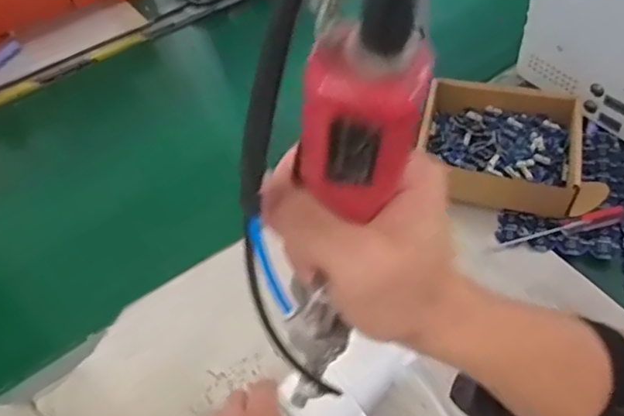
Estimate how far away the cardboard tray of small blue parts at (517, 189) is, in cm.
64.0
